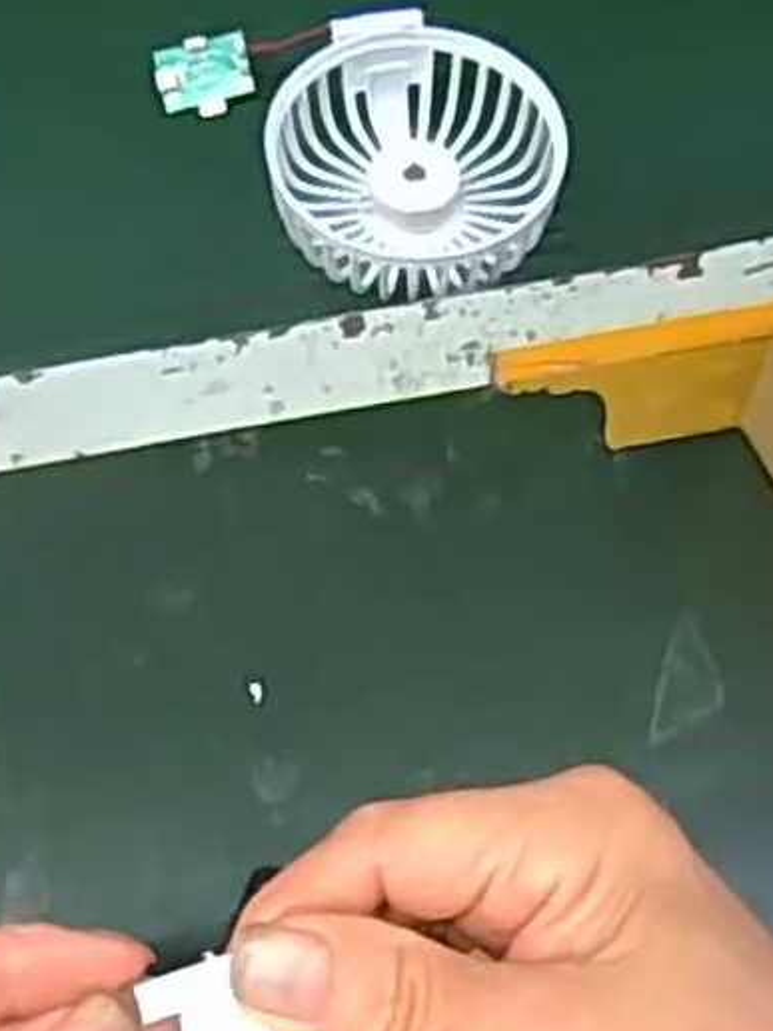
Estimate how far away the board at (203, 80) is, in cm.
46.3
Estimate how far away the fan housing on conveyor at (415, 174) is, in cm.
43.7
